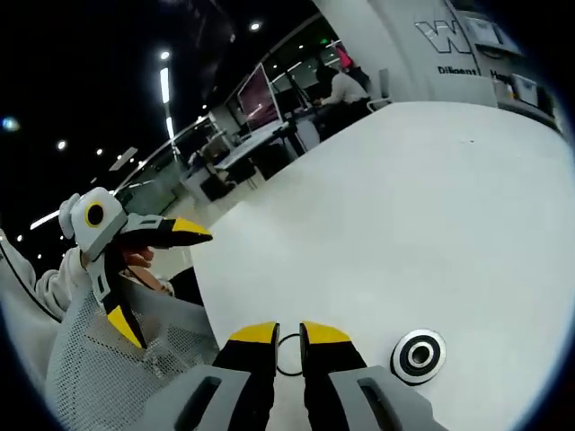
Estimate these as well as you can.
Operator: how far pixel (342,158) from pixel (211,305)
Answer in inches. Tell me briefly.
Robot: The distance from pixel (342,158) to pixel (211,305) is 16.5 inches.
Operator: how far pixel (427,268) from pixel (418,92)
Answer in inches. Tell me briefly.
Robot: The distance from pixel (427,268) to pixel (418,92) is 88.4 inches.
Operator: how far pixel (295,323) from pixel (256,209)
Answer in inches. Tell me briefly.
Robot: The distance from pixel (295,323) to pixel (256,209) is 11.7 inches.
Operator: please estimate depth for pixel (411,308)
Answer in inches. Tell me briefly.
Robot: The camera is separated from pixel (411,308) by 5.2 inches.
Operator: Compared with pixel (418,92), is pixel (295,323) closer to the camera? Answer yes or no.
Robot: yes
